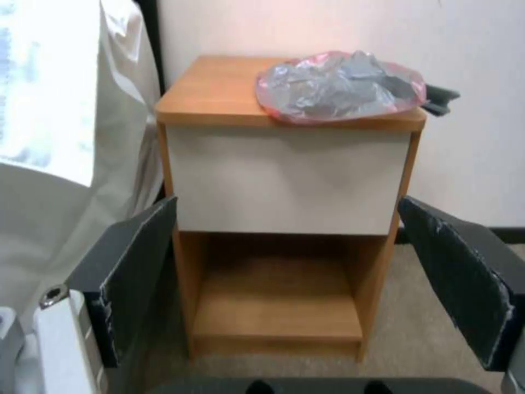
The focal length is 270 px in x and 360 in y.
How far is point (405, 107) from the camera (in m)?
0.352
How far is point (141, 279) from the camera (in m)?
0.094
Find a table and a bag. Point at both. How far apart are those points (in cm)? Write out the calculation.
Table: pixel (219, 88), depth ≈ 44.9 cm
Bag: pixel (339, 88), depth ≈ 35.7 cm
Gap across the image ≈ 17.8 cm
Depth gap = 44.9 − 35.7 = 9.2 cm
Total distance = √(gap across the image² + depth gap²) = √(17.8² + 9.2²) = 20.0 cm
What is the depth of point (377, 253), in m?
0.506
